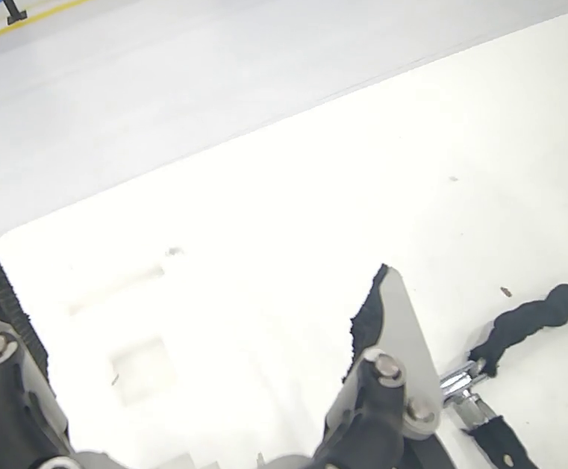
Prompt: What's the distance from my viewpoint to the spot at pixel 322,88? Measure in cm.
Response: 154.4 cm

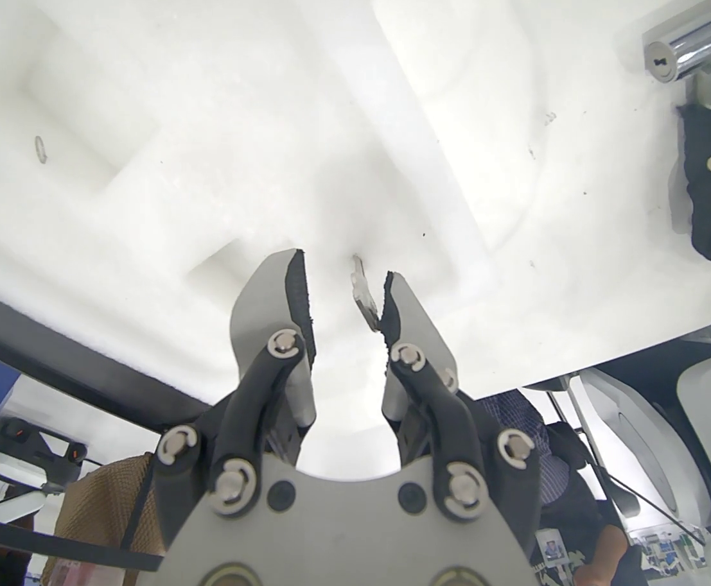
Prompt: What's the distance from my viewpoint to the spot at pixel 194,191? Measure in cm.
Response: 11.1 cm

